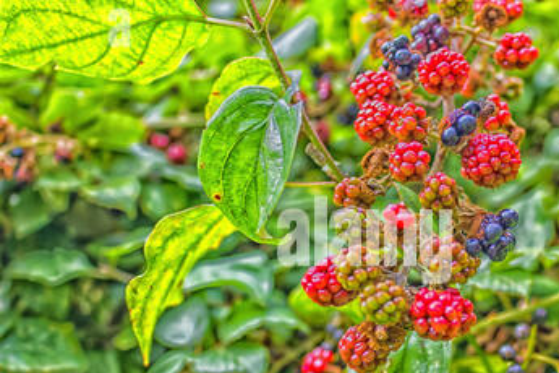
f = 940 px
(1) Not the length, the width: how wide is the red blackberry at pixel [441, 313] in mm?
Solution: 14 mm
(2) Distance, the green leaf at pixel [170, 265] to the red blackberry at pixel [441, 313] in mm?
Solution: 75 mm
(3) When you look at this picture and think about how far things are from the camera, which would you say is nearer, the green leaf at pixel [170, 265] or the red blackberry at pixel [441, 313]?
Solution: the red blackberry
